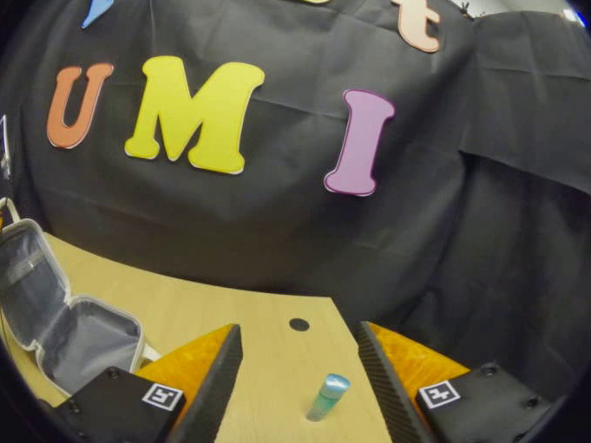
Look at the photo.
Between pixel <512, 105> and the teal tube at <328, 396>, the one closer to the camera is the teal tube at <328, 396>.
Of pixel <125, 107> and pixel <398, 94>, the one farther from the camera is pixel <398, 94>.
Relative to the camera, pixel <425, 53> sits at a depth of 64.6 cm.
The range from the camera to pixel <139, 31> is 49.3 cm.
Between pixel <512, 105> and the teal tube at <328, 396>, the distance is 102.8 cm.
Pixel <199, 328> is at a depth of 54.1 cm.
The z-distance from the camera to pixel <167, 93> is 57.0 cm.
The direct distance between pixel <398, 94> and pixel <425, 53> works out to 23.7 cm.
